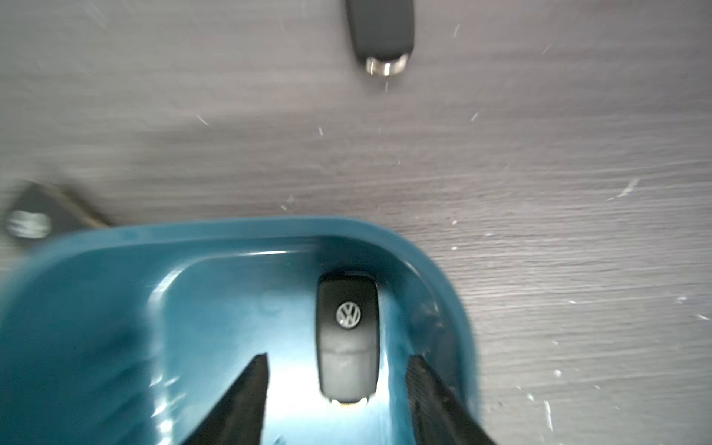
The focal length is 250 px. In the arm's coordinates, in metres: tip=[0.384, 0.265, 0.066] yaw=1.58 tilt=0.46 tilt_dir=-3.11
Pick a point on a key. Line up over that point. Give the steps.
Key: at (348, 327)
Spot straight below the gripper: (347, 334)
Error right in the image ≈ 0.000 m
Error up in the image ≈ 0.004 m
Image right, in the arm's axes = (cos(yaw), sin(yaw)) = (cos(1.58), sin(1.58)) = (-0.009, 1.000)
Image up, in the arm's axes = (-sin(yaw), cos(yaw)) = (-1.000, -0.009)
Move = error right × image right + error up × image up = 0.000 × (-0.009, 1.000) + 0.004 × (-1.000, -0.009) = (-0.004, 0.000) m
Target = tip + move = (0.384, 0.265) + (-0.004, 0.000) = (0.380, 0.265) m
Length of the move = √((-0.004)² + 0.000²) = 0.004 m
Already lined up (within 0.02 m)? 0.004 < 0.02, so yes
